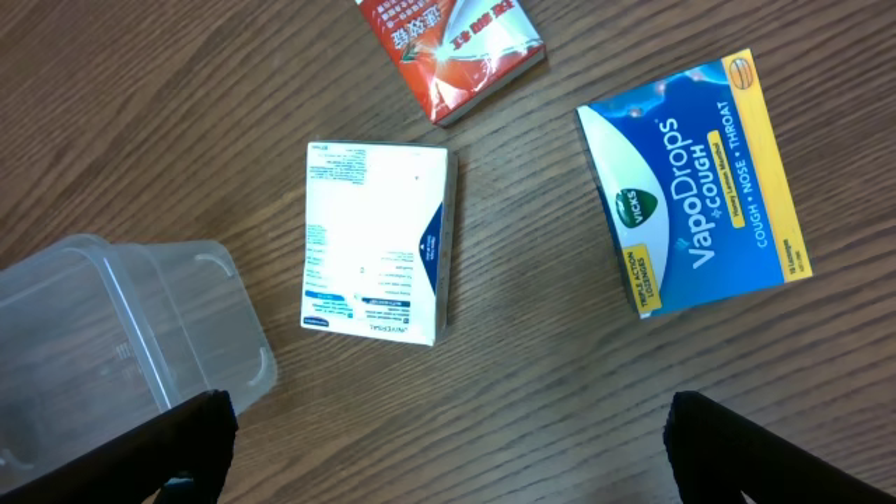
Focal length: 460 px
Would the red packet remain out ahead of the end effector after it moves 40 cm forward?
No
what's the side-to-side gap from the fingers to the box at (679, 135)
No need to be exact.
Right 11 cm
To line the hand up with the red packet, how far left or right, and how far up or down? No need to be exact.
Right 1 cm and up 7 cm
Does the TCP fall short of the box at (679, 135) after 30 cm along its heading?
No
